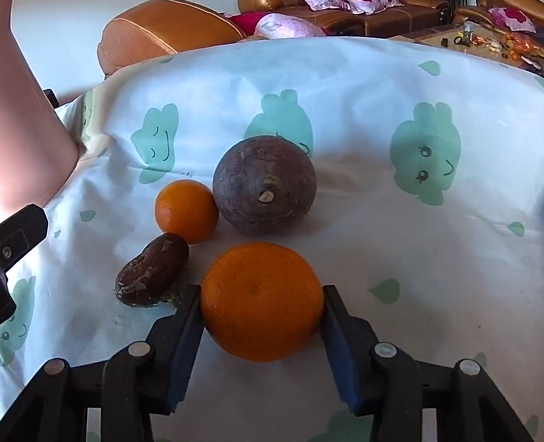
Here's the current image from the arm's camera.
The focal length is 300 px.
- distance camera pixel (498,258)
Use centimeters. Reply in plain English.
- In camera coordinates, pixel (498,258) has a depth of 12 centimeters.
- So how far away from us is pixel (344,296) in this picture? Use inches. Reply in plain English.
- In this image, the depth of pixel (344,296) is roughly 5 inches.
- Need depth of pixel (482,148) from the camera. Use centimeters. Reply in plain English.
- Measured from the camera, pixel (482,148) is 14 centimeters away.
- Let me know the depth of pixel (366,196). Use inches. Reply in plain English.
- Pixel (366,196) lies at roughly 6 inches from the camera.
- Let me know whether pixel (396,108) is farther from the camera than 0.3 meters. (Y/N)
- N.
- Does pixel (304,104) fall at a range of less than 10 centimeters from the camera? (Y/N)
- N.
